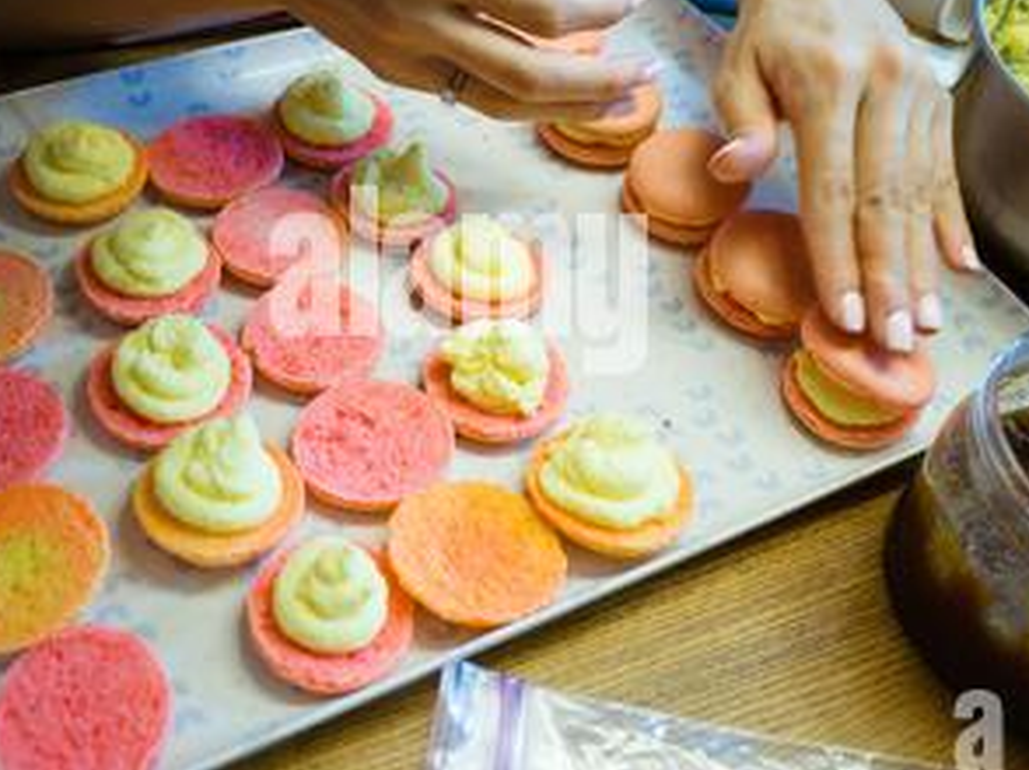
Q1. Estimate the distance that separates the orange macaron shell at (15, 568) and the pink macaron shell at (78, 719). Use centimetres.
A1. approximately 5.0 centimeters

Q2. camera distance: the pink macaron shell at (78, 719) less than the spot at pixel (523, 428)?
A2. yes

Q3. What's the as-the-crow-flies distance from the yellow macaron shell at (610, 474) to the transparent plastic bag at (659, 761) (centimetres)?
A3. approximately 8.7 centimeters

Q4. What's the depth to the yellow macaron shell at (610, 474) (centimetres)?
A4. approximately 47.3 centimeters

